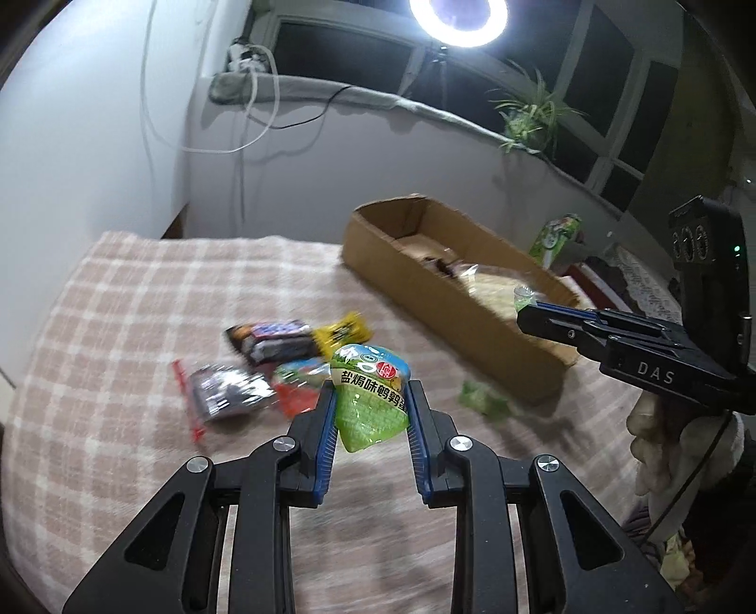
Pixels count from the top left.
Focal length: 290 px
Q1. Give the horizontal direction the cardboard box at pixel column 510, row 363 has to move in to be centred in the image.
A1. left

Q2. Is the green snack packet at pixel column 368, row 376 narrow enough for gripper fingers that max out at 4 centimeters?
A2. yes

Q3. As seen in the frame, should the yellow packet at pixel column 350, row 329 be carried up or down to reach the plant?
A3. up

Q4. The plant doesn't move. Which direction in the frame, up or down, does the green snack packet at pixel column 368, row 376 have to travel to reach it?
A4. up

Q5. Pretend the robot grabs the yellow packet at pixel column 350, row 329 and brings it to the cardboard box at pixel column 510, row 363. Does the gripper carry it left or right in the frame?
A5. right

